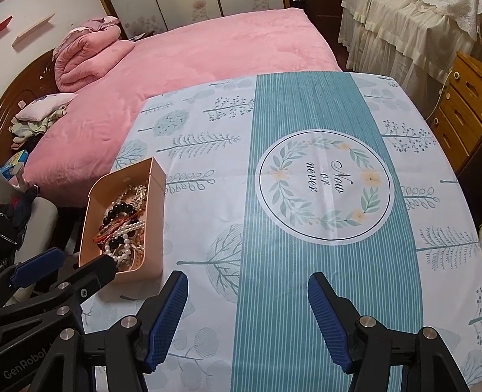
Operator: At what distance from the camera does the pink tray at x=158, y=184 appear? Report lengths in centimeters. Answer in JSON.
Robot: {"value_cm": 33.2}
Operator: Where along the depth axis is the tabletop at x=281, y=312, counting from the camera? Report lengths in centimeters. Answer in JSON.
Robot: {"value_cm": 22.4}
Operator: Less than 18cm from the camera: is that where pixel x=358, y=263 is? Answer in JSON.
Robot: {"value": false}
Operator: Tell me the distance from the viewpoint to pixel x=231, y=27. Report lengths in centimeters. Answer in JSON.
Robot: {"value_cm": 123.1}
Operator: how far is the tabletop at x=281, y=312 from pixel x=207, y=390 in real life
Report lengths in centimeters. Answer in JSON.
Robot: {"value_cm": 13.0}
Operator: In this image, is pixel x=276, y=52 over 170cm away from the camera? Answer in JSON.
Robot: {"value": false}
